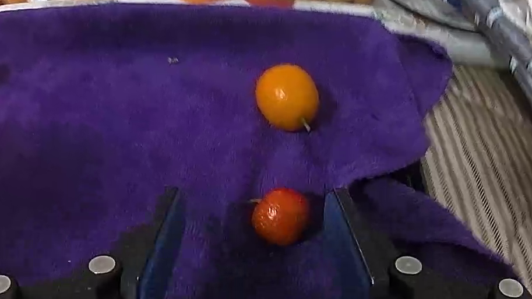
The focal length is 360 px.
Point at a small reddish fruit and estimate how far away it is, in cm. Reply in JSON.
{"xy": [280, 215], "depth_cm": 12.9}
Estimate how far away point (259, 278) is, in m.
0.128
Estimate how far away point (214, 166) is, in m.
0.166
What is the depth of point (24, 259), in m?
0.126
